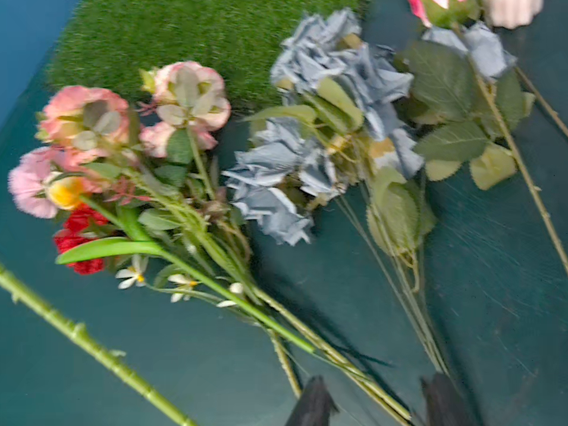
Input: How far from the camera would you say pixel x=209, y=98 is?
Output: around 44.0 centimeters
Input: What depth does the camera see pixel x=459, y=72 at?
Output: around 28.0 centimeters
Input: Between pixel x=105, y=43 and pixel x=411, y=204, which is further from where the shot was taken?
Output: pixel x=105, y=43
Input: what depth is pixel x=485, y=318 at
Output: around 29.0 centimeters
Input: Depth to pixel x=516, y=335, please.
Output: around 27.6 centimeters
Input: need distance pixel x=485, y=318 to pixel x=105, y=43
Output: around 62.3 centimeters
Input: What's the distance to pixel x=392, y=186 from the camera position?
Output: around 31.9 centimeters
